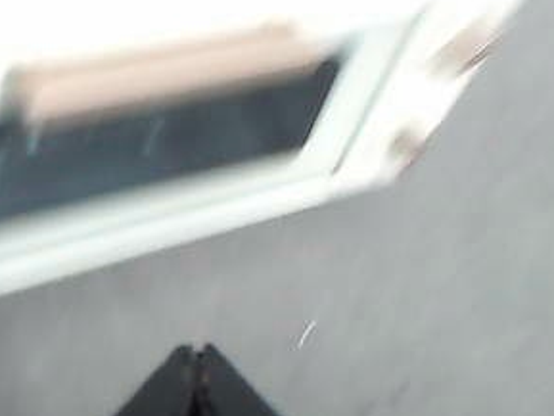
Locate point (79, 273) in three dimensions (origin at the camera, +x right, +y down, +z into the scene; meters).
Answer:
(-0.114, 0.038, 0.496)

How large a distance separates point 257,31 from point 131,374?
0.674ft

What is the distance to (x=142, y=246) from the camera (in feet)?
1.617

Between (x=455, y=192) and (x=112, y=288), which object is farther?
(x=455, y=192)

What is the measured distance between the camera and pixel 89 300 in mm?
488

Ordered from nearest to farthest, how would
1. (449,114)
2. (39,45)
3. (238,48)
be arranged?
(39,45)
(238,48)
(449,114)

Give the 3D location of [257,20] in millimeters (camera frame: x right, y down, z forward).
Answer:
(-8, -81, 373)

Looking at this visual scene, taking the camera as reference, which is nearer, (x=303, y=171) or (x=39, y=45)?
(x=39, y=45)

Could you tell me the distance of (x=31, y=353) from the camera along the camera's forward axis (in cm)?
45.9

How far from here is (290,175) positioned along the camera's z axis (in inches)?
20.33

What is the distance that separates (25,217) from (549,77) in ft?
1.543

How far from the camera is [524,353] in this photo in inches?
21.78

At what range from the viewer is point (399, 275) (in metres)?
0.562

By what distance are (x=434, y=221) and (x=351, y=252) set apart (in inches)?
2.73

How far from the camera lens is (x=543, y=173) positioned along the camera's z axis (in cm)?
65.4

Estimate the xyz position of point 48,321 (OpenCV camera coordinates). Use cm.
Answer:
(-12.6, 6.3, 47.4)

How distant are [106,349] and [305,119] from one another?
16.7 centimetres

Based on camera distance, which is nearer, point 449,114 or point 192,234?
point 192,234

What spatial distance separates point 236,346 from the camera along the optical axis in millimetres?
499

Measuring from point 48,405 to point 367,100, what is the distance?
23.6 centimetres

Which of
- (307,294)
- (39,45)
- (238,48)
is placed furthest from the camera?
(307,294)

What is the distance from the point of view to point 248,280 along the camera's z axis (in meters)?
0.528

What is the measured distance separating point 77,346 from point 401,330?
0.196 metres
